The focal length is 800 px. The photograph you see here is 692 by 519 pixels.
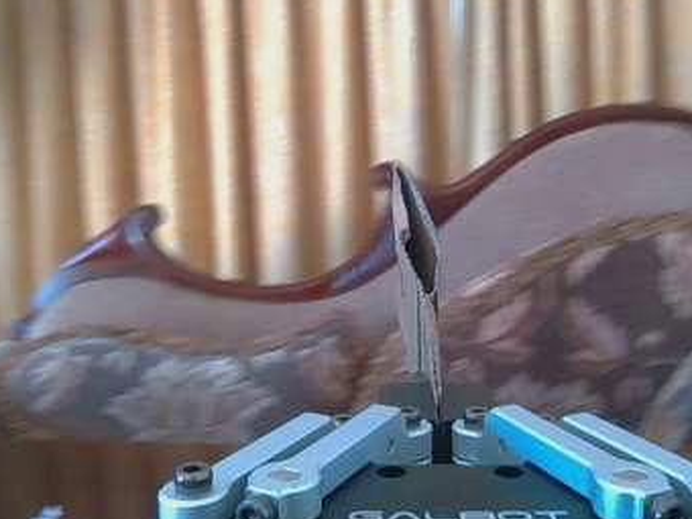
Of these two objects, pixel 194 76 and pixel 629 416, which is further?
pixel 194 76

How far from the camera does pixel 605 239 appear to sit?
1.404 metres

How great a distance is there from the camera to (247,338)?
1.664m

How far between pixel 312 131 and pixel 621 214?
39.56 inches

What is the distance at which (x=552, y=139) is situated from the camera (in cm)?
164.7

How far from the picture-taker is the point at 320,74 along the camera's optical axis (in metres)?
2.242

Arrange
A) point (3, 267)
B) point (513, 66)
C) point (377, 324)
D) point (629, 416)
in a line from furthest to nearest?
point (3, 267) > point (513, 66) > point (377, 324) > point (629, 416)

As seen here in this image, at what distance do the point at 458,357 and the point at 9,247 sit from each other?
1650mm

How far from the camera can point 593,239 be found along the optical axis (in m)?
1.412

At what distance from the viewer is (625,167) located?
157.8 centimetres

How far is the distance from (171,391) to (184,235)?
2.942 ft

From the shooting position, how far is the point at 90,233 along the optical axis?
8.040 ft

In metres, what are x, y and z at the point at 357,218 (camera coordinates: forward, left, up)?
(2.290, -0.035, 0.118)

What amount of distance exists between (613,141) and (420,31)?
764 millimetres

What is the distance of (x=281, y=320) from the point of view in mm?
1692

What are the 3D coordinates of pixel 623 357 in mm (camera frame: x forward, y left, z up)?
(1362, -481, -169)

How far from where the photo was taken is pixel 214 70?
229.7 centimetres

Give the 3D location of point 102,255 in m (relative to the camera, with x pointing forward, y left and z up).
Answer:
(1.853, 0.553, 0.011)

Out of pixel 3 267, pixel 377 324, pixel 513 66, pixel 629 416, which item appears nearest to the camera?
pixel 629 416

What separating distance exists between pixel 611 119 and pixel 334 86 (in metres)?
0.879

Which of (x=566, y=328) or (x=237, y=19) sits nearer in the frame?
(x=566, y=328)

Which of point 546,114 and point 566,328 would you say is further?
point 546,114

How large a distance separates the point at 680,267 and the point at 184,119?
1500mm
